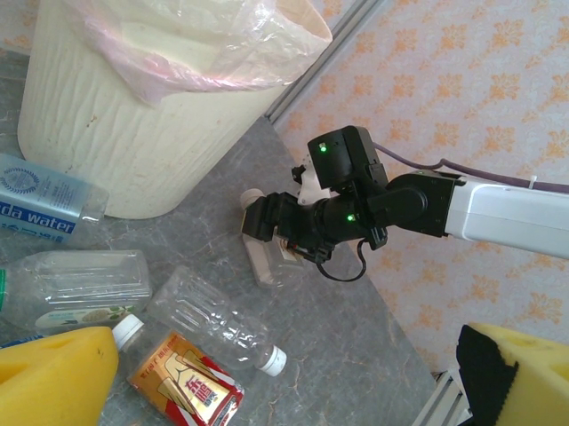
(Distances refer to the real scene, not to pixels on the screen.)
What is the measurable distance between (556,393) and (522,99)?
70.4 cm

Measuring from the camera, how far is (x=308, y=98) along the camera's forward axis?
2.924ft

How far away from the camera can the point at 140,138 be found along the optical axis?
33.2cm

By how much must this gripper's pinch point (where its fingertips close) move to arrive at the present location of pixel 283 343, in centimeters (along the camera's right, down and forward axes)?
(0.3, 14.1, 37.7)

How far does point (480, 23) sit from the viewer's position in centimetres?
64.5

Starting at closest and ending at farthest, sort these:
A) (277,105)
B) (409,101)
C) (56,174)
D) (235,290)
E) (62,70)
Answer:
(62,70) → (56,174) → (235,290) → (409,101) → (277,105)

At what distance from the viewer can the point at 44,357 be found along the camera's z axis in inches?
2.89

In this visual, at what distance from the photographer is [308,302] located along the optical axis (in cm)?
55.8

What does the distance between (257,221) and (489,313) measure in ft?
1.616

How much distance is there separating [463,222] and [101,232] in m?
0.386

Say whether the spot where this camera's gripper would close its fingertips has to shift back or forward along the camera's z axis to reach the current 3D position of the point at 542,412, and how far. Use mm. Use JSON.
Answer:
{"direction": "back", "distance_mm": 30}

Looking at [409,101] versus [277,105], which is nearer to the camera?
[409,101]

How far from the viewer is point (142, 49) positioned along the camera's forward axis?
267 mm

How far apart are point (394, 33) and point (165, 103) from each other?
0.634 meters

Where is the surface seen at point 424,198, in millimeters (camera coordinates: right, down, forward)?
(143, -15, 346)

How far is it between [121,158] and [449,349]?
69.1 centimetres

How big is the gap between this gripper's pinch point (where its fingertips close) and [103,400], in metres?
0.050

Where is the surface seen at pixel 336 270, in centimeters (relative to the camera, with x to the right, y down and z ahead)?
(10.8, 10.8, 67.0)

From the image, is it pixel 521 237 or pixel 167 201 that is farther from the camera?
pixel 167 201

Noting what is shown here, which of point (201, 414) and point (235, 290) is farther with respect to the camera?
point (235, 290)

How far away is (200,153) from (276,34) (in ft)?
0.512

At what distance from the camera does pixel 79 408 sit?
8.0 cm

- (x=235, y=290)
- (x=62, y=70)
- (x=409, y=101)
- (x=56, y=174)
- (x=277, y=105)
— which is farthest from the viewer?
(x=277, y=105)

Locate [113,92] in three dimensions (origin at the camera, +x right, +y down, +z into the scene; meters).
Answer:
(-0.143, -0.104, 0.298)

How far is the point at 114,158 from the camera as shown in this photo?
1.144 feet

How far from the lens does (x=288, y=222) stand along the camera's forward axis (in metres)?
0.459

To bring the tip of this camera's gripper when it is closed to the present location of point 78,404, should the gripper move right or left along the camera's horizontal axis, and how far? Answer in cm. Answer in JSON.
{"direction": "left", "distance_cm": 4.8}
